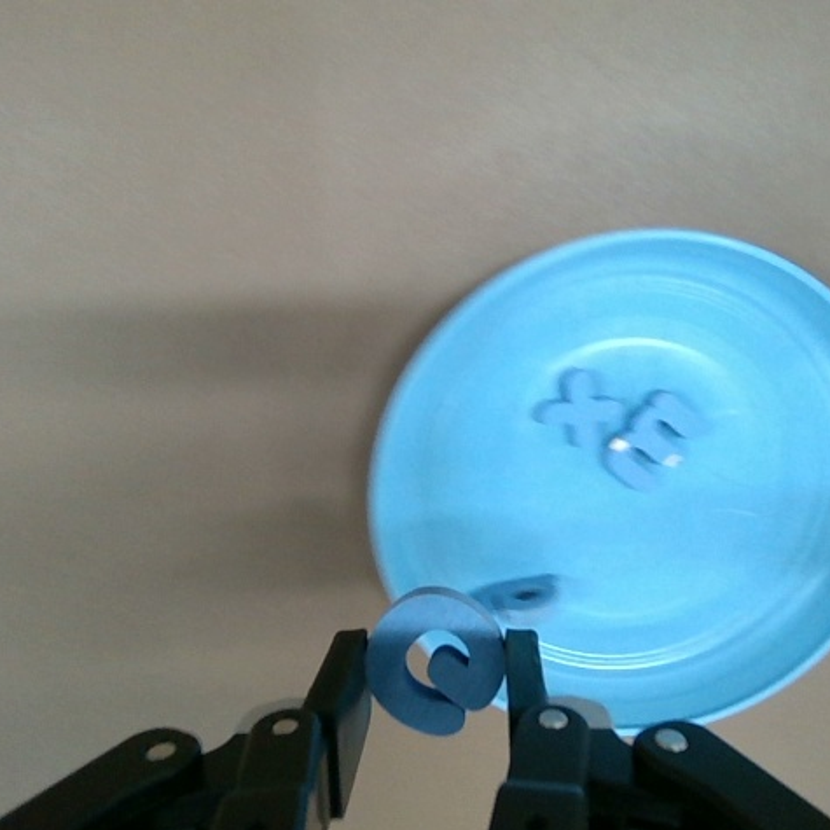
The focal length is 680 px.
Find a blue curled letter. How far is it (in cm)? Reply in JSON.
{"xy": [465, 680], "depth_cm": 15.2}
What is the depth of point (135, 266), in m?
0.244
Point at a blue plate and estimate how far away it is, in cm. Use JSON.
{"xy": [643, 444], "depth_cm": 26.1}
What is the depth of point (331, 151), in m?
0.237
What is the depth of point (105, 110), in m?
0.231
